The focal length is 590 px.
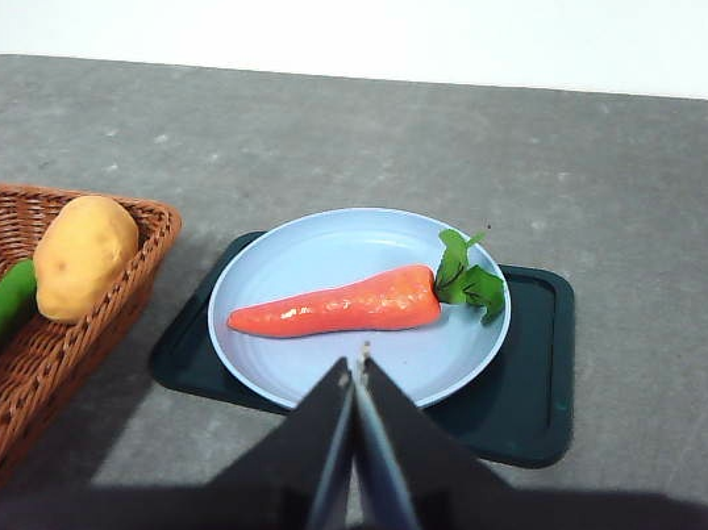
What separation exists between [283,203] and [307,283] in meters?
0.136

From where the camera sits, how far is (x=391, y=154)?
60.2cm

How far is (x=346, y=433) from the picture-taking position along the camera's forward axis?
109 mm

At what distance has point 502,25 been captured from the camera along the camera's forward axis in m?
0.669

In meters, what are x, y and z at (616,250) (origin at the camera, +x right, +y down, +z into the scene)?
(0.204, -0.011, 0.464)

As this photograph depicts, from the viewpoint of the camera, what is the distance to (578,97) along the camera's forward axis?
2.215 ft

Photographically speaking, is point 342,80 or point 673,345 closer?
point 673,345

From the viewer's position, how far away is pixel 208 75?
794 mm

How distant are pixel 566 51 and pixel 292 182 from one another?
1.150ft

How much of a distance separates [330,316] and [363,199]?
0.186m

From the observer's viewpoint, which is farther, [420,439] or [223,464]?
[223,464]

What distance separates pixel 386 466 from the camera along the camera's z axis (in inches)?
3.57

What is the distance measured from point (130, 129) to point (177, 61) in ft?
0.633

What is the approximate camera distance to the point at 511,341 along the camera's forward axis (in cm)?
39.1

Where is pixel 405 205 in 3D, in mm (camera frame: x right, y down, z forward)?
(46, -53, 529)

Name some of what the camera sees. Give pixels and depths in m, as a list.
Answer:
- plate [305, 254]: 0.451 m

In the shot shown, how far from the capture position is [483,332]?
383 mm

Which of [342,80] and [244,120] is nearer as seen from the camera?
[244,120]
